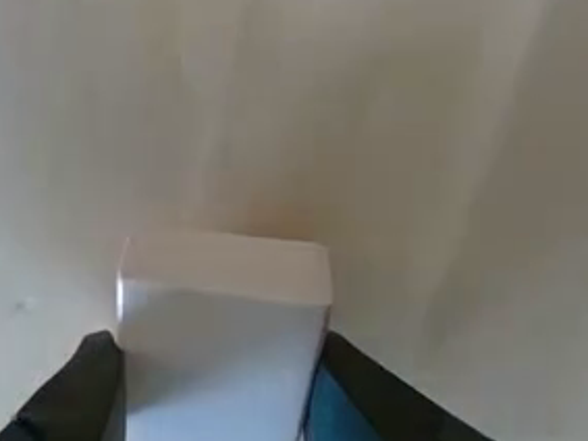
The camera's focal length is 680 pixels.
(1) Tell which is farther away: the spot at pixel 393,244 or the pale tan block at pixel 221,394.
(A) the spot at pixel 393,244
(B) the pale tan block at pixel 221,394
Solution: (A) the spot at pixel 393,244
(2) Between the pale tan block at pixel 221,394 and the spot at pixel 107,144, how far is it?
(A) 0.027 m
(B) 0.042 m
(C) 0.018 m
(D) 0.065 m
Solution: (B) 0.042 m
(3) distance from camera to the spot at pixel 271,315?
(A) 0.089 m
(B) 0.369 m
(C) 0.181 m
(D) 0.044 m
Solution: (A) 0.089 m
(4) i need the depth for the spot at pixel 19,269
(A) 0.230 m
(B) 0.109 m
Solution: (B) 0.109 m
